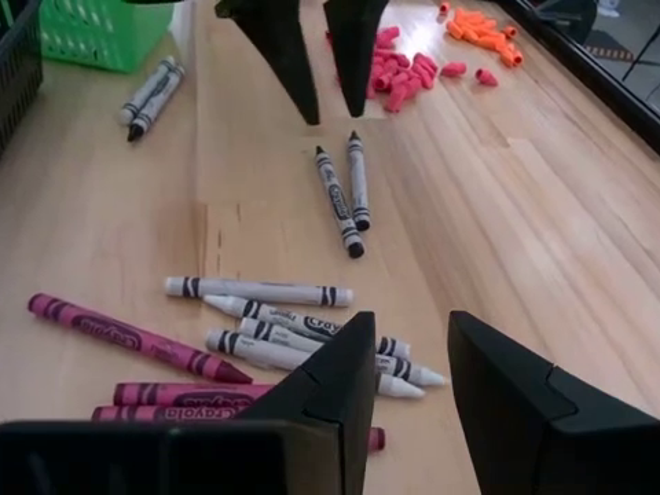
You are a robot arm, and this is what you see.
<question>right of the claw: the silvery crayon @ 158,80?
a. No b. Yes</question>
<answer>a</answer>
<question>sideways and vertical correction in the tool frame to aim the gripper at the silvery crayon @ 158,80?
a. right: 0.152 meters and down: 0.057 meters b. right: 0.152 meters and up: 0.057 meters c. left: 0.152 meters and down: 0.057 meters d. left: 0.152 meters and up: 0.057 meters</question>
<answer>d</answer>
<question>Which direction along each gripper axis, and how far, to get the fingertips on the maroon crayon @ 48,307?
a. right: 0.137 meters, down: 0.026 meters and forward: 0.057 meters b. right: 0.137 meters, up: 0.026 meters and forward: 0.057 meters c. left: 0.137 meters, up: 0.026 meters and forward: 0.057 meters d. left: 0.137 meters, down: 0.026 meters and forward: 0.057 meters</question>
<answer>d</answer>
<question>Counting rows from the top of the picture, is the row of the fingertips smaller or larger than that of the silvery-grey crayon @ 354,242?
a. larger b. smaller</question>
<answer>a</answer>
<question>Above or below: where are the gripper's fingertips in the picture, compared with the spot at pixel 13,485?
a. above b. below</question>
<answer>a</answer>
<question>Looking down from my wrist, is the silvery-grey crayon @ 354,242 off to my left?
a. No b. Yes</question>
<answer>b</answer>
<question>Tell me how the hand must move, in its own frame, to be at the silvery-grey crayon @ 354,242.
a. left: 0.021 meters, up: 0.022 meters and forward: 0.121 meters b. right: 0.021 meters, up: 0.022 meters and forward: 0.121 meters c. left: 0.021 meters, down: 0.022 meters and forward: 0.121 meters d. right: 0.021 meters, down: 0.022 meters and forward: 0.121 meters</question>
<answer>c</answer>
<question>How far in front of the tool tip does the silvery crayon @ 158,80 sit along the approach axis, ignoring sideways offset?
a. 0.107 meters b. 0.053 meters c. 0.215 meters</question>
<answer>c</answer>
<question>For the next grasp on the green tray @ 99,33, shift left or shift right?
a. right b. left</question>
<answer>b</answer>
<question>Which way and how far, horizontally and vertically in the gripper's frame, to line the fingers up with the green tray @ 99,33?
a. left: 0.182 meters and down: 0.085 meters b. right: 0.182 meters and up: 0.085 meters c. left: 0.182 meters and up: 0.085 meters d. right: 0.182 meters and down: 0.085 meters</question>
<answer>c</answer>
